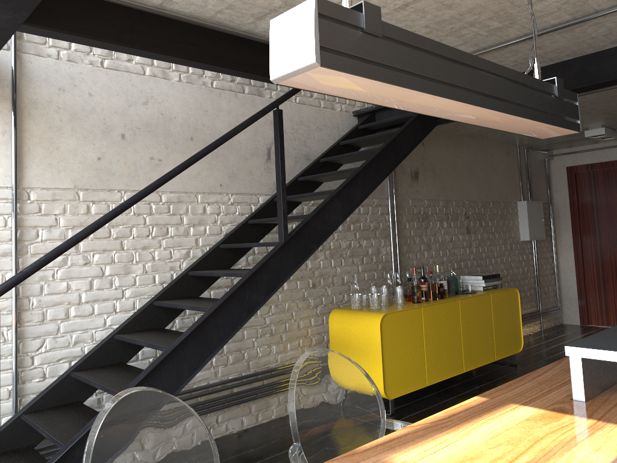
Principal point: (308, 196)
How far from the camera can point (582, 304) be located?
7.39 meters

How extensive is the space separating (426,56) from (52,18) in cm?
180

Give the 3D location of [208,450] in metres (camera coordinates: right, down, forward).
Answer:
(-0.29, 0.73, 1.53)

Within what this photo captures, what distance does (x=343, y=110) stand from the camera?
491cm

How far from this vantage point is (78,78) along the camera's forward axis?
10.8ft

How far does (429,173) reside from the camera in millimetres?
5717

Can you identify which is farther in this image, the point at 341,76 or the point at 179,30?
the point at 179,30

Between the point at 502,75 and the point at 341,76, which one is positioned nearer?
the point at 341,76

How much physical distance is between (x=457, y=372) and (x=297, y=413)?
3.24 m

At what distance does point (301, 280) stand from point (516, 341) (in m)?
2.46

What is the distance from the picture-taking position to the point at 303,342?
4.32 meters

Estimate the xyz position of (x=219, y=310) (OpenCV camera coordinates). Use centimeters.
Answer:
(-46, 59, 277)

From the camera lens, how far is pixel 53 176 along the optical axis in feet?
10.3

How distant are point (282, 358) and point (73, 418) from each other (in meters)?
1.82

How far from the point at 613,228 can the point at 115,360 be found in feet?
21.8

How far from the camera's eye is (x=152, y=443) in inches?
57.4

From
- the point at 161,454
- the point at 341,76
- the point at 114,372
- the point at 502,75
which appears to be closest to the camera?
the point at 341,76

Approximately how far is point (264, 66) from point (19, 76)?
142cm

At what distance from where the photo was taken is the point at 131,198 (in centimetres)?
250

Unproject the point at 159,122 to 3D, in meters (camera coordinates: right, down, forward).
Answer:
(-1.02, -0.51, 3.64)

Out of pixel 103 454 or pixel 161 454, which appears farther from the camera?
pixel 161 454

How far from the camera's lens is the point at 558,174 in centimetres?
768

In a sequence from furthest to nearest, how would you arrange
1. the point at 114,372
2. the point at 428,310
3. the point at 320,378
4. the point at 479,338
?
the point at 479,338, the point at 428,310, the point at 114,372, the point at 320,378
